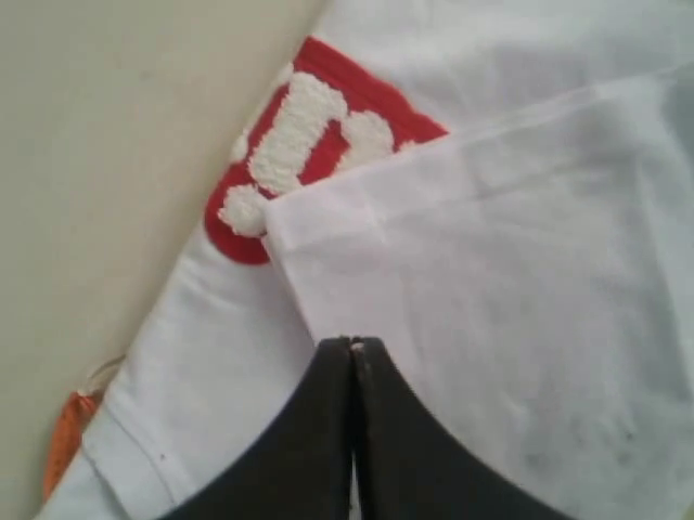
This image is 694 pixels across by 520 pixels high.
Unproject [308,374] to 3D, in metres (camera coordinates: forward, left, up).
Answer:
(0.098, 0.007, -0.025)

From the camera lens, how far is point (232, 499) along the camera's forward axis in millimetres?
62

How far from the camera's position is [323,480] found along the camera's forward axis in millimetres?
66

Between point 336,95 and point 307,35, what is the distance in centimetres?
3.8

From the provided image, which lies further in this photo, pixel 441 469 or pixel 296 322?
pixel 296 322

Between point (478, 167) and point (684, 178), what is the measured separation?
0.075 metres

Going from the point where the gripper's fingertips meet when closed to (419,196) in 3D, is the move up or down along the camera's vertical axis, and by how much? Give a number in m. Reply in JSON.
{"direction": "up", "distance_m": 0.047}

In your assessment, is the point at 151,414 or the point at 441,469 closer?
the point at 441,469

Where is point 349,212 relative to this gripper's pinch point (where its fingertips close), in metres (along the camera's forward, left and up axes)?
(0.079, 0.000, 0.040)

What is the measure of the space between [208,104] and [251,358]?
11.2 centimetres

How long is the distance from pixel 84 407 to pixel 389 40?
0.204 metres

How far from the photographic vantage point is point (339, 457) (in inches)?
2.86

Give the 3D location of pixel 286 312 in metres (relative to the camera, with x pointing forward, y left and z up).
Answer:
(0.224, 0.024, -0.032)

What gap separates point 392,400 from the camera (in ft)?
0.288

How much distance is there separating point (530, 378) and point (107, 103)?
0.213m

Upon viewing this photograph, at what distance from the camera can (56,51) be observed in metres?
0.248

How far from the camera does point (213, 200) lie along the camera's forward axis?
226 mm

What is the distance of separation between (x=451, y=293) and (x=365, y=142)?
68mm

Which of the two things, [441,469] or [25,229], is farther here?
[25,229]

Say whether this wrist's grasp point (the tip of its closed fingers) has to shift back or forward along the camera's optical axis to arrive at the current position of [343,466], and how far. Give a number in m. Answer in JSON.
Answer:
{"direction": "back", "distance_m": 0.046}

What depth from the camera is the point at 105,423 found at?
231 millimetres

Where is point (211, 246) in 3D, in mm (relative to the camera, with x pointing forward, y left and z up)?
(230, 57, -5)

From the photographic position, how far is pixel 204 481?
225 millimetres

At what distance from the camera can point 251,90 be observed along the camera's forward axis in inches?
9.22

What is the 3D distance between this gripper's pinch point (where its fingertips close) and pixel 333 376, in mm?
25
